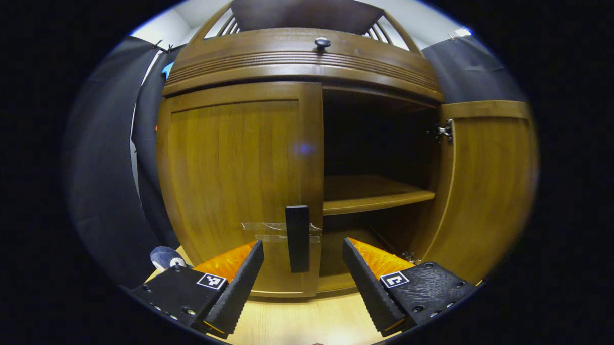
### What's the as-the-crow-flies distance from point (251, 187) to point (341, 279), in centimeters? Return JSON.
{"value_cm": 35.3}

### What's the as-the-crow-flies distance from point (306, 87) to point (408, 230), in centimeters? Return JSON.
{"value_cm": 42.9}

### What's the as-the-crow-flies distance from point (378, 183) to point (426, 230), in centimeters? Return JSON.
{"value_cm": 18.1}

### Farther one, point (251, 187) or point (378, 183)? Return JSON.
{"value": "point (378, 183)"}

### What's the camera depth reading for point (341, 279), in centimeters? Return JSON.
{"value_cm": 32.5}

